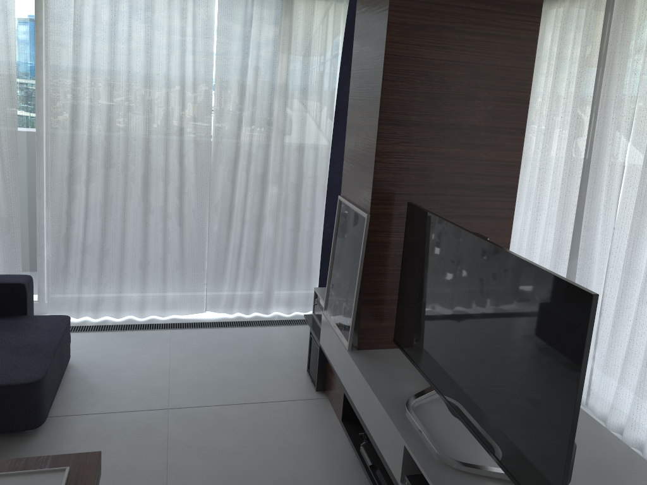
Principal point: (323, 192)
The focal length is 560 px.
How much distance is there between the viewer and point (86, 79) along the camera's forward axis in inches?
151

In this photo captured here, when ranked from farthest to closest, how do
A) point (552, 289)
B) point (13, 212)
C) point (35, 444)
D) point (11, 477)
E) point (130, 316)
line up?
point (130, 316), point (13, 212), point (35, 444), point (11, 477), point (552, 289)

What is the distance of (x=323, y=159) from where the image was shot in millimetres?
4363

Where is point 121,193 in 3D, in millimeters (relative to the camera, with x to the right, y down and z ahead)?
(-1450, 6, 4008)

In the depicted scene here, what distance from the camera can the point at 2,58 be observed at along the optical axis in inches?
147

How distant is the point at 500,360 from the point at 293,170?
2.67 metres

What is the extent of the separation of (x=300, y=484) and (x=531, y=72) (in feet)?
7.38

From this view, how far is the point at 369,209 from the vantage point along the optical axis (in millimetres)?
2699

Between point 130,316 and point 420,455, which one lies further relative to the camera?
point 130,316

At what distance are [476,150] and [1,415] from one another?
263 centimetres

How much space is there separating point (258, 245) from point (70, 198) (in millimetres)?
1372

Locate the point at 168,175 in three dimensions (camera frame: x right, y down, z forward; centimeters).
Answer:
(-113, -13, 405)

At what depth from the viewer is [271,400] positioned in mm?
3224

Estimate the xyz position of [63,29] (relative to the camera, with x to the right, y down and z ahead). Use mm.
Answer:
(-1735, -1086, 3724)

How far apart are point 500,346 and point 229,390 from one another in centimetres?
195

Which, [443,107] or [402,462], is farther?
[443,107]

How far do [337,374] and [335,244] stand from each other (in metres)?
0.70

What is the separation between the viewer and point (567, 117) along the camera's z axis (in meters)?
3.59

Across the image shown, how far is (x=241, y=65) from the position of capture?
4001mm

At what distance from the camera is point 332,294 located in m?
3.14

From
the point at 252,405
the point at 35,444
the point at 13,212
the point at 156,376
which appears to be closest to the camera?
the point at 35,444

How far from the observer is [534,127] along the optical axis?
3915 millimetres
